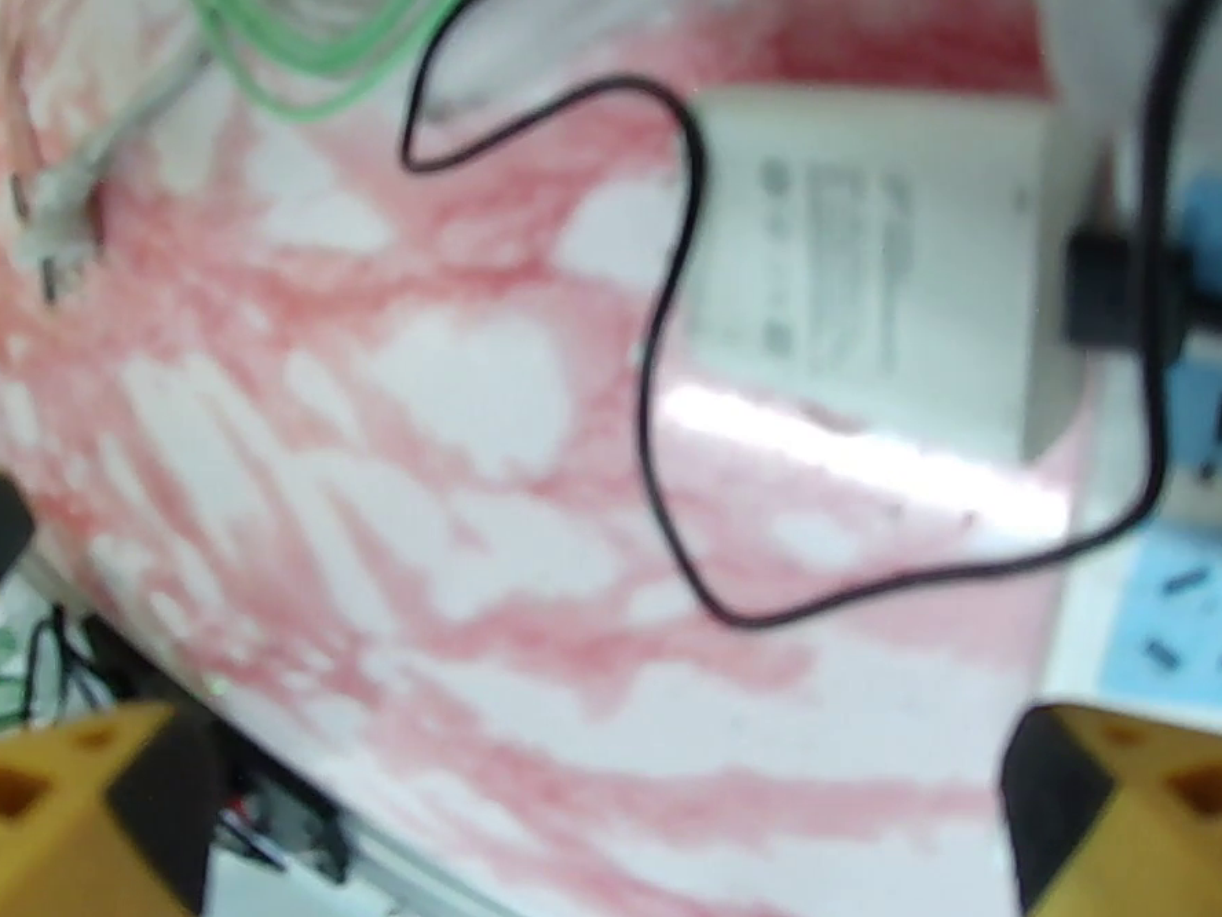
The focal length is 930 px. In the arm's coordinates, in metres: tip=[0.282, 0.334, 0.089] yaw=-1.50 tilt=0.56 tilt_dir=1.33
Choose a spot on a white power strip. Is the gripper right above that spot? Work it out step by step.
White power strip: at (1211, 618)
Where the gripper would land: (873, 472)
Offset right in the picture ≈ 0.064 m
Offset up in the picture ≈ 0.000 m
Picture right, in the arm's axes = (cos(yaw), sin(yaw)) = (cos(-1.50), sin(-1.50)) = (0.071, -0.997)
Picture up, in the arm's axes = (-sin(yaw), cos(yaw)) = (0.997, 0.071)
Move = offset right × picture right + offset up × picture up = 0.064 × (0.071, -0.997) + 0.000 × (0.997, 0.071) = (0.005, -0.064) m
Goal = tip + move = (0.282, 0.334) + (0.005, -0.064) = (0.287, 0.270) m
Distance to move = √(0.005² + (-0.064)²) = 0.064 m
Lined up (within 0.02 m)? 0.064 ≥ 0.02, so no
